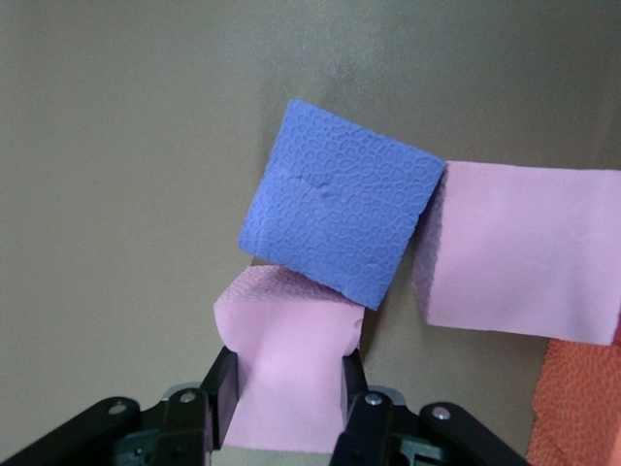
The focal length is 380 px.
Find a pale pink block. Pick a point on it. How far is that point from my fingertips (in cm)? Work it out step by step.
Where the fingertips would meet: pixel (289, 379), depth: about 16.4 cm
Pale pink block: pixel (518, 254), depth: about 12.6 cm
Ahead = object depth - fingertip depth = 12.6 - 16.4 = -3.8 cm
Right of the fingertips: about 7.9 cm
Down from the fingertips: about -5.6 cm
Distance = sqrt(ahead^2 + right^2 + down^2) = sqrt((-3.8)^2 + 7.9^2 + (-5.6)^2) = 10.4 cm
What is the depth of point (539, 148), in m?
0.175
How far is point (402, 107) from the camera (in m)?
0.181
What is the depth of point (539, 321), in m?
0.128
